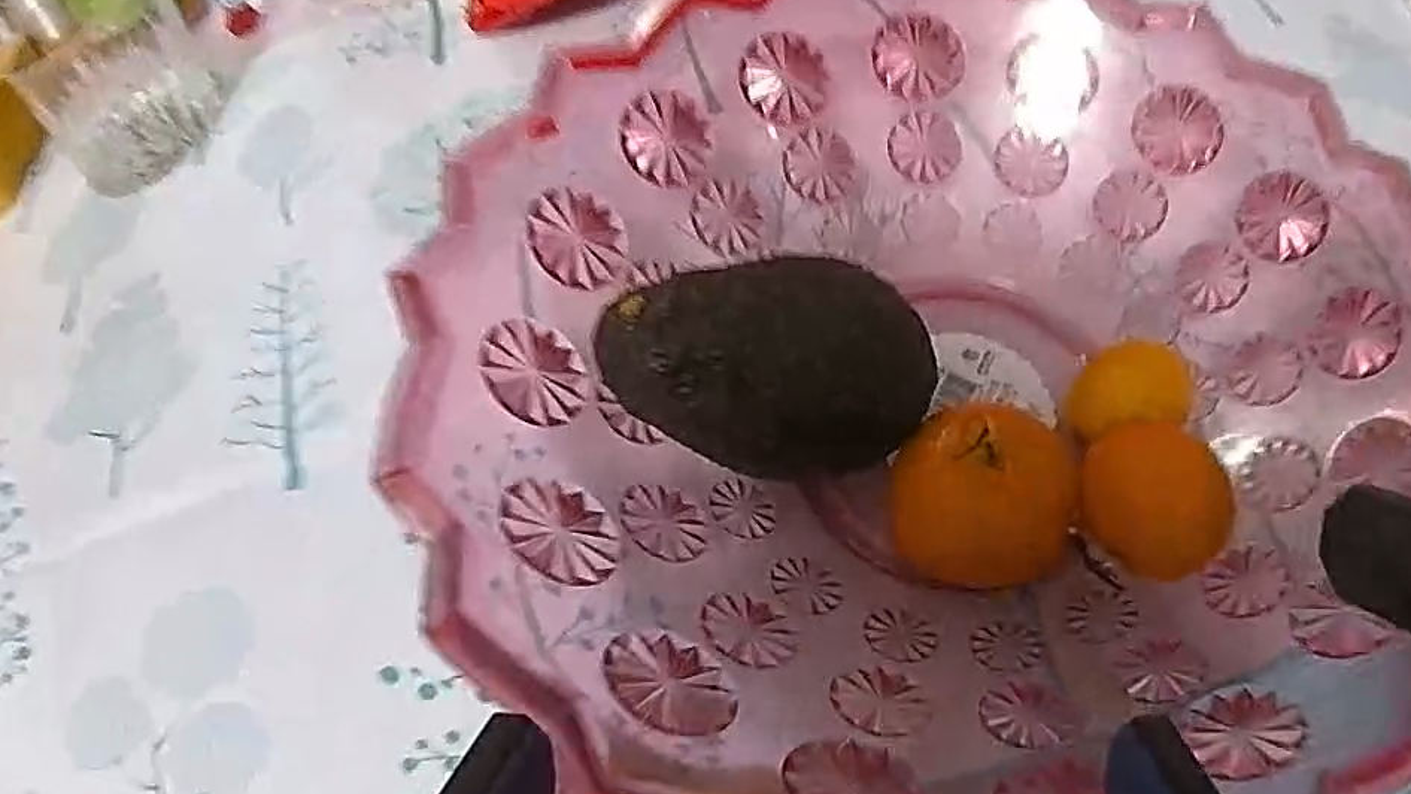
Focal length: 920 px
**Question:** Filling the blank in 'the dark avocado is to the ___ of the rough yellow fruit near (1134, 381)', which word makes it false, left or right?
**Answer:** Right.

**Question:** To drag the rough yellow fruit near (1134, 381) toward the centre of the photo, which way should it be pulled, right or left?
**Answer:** Left.

